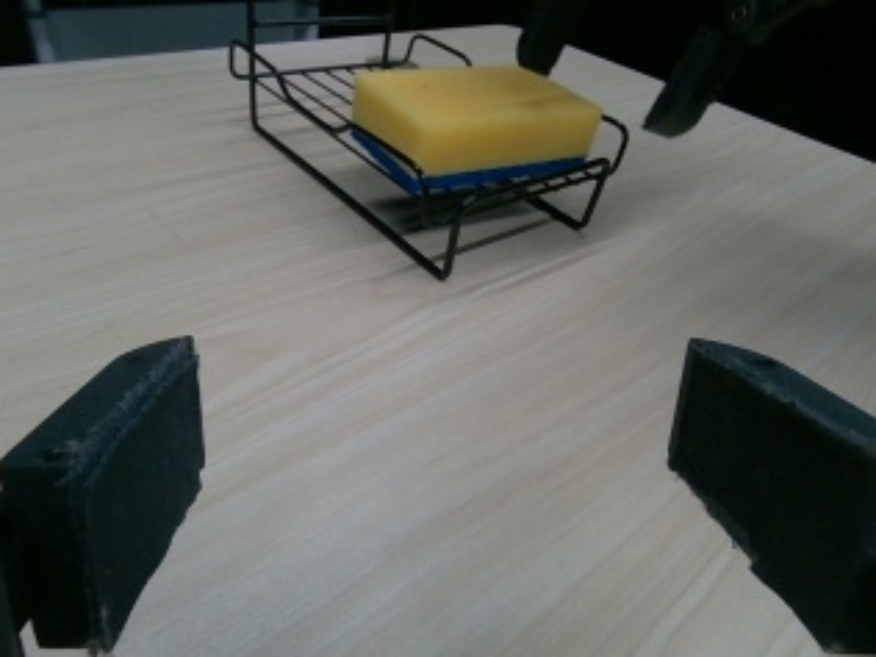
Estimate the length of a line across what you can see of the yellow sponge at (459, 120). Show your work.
Physical size ≈ 12.5 cm
Opposite edges: (356, 124), (600, 115)
Size in the image = √((600 − 356)² + (124 − 115)²) = 244 px
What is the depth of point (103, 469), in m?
0.07
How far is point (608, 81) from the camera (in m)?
0.56
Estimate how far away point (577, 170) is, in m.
0.32
